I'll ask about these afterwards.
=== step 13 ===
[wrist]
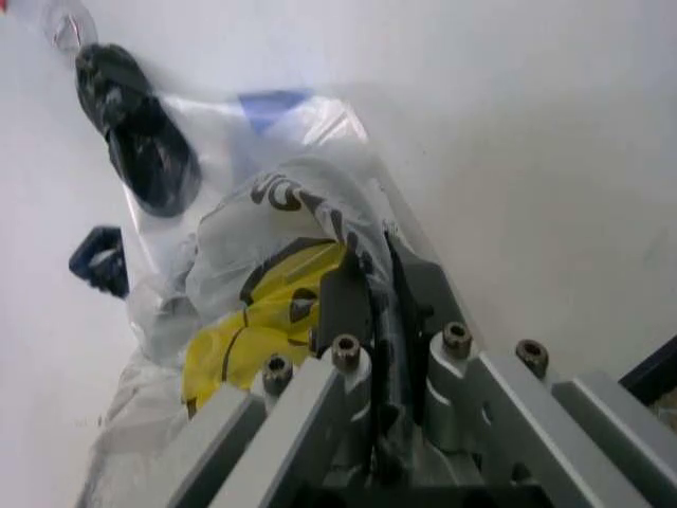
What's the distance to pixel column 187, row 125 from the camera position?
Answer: 0.284 metres
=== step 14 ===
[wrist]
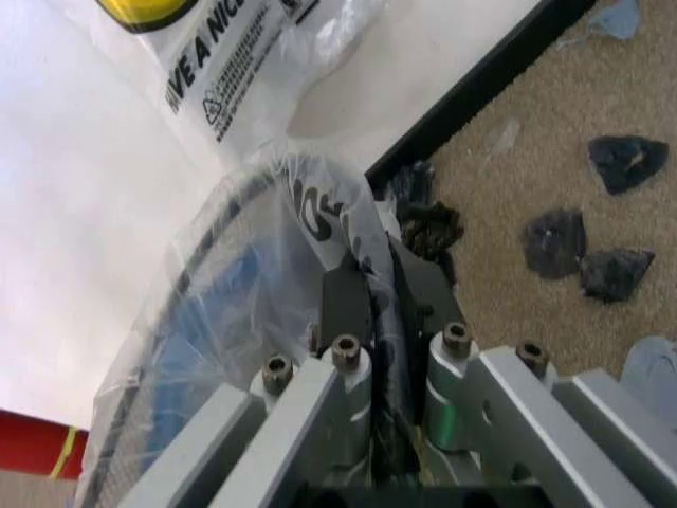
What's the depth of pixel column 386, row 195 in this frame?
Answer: 0.516 metres
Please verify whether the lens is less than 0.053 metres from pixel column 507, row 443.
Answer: no
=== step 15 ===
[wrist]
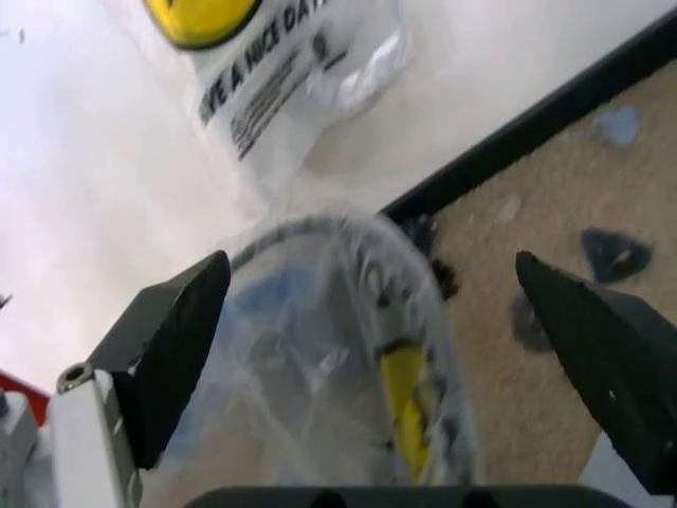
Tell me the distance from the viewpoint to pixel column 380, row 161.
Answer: 0.486 metres
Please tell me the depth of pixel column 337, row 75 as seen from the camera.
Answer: 0.395 metres
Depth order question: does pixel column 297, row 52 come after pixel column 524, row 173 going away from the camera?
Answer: no
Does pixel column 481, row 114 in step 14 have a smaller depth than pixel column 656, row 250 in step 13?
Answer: no
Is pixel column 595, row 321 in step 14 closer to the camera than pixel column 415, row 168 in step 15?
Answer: yes
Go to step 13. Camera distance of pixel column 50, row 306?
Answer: 0.339 metres
